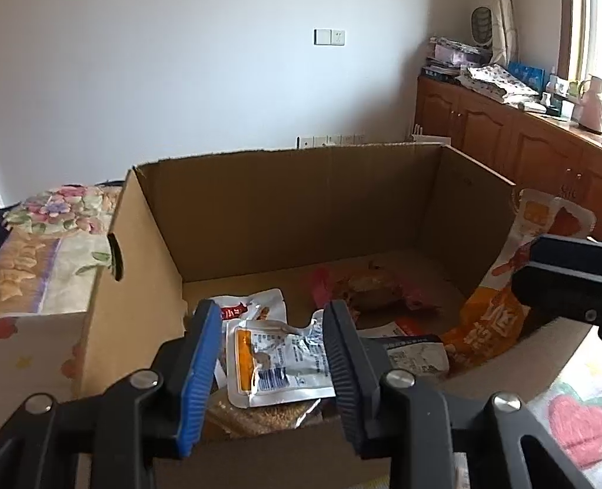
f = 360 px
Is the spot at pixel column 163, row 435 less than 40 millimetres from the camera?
No.
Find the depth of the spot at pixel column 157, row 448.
6.5 centimetres.
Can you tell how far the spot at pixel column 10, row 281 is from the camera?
56.8 centimetres.
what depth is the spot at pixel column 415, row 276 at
35.4 centimetres.
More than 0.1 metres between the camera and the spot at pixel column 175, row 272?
Yes.
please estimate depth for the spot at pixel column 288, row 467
12.0 centimetres.
